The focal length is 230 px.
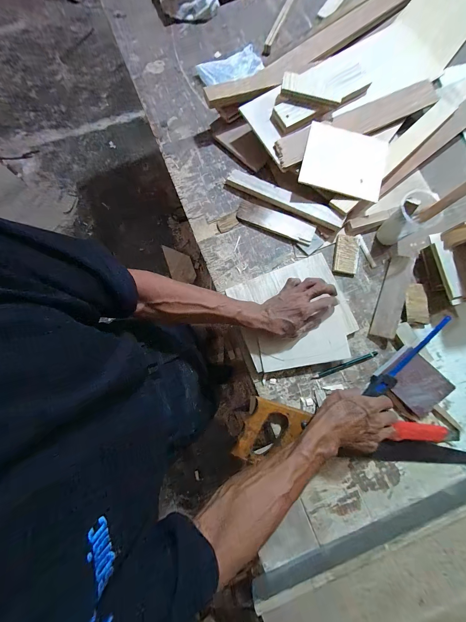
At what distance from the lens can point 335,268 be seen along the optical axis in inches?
18.92

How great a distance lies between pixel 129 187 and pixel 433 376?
1.873m

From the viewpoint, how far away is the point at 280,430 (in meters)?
0.434

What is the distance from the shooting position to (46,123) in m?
1.853

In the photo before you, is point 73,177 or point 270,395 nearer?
point 270,395

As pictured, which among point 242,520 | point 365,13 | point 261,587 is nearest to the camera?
point 242,520

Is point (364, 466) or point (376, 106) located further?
point (376, 106)

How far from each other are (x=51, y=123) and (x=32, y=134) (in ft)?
0.567

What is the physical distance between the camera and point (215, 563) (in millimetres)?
244

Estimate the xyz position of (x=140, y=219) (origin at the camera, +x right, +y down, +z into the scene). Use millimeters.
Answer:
(-629, -623, 1581)

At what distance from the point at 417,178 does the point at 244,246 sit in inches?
16.69

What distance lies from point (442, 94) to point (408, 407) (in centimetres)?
68.9

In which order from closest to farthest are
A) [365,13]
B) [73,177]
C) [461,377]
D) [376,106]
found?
[461,377]
[376,106]
[365,13]
[73,177]

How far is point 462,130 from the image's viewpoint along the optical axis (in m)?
0.538

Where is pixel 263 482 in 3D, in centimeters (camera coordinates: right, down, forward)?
(4.0, 22.3, 30.2)

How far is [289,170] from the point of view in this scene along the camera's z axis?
479mm

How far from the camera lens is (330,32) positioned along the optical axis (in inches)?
22.29

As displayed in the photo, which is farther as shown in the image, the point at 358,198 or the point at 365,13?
the point at 365,13

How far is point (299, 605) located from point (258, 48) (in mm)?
1222

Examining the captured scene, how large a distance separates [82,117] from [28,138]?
458mm

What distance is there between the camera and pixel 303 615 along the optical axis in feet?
1.293

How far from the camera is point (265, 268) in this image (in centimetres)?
49.0

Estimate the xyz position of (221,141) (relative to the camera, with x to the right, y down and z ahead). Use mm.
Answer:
(-26, -395, 542)
